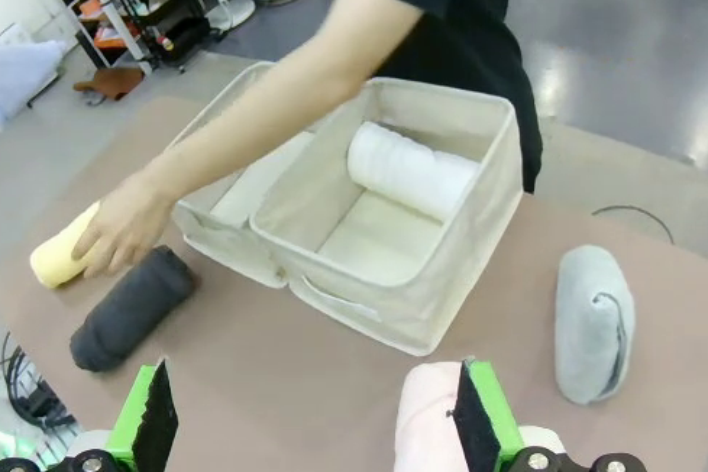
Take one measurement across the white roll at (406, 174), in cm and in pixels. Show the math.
Actual size ≈ 8.1 cm
Edges: (396, 201), (419, 143)
Size in pixels = √((419 - 396)² + (201 - 143)²) = 62 px
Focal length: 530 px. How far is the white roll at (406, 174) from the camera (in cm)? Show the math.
Distance from the camera = focal length × actual size / size in pixels = 530 × 8.1 / 62 = 69.2 cm
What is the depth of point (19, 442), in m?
0.841
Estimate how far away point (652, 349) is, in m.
0.478
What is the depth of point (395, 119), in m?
0.707
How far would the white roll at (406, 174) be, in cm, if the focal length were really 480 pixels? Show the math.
Distance from the camera = focal length × actual size / size in pixels = 480 × 8.1 / 62 = 62.7 cm
